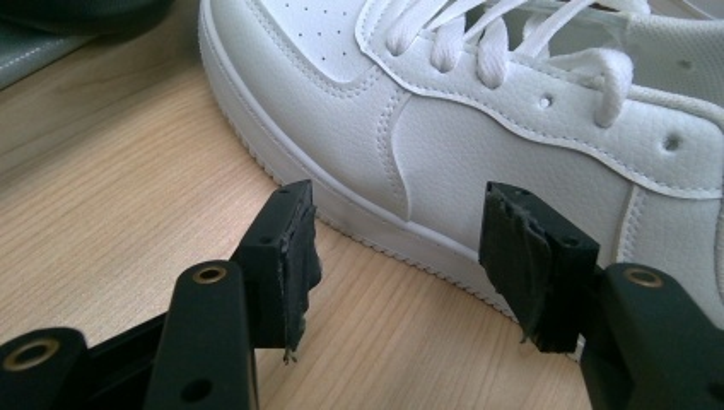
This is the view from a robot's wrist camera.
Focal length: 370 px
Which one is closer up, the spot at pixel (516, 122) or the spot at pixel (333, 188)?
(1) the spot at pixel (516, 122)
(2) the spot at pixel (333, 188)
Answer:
1
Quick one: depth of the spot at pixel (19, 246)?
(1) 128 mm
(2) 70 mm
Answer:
1
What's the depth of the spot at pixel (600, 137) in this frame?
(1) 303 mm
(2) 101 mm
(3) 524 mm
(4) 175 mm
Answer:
2
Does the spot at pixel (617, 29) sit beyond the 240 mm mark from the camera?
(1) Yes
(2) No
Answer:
2
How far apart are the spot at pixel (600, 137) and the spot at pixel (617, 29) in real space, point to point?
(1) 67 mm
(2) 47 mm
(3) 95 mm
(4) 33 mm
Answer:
2
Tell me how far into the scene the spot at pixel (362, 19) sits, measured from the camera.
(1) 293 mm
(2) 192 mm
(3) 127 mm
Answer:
3
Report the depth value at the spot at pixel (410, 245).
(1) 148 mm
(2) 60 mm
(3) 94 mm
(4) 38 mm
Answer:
1
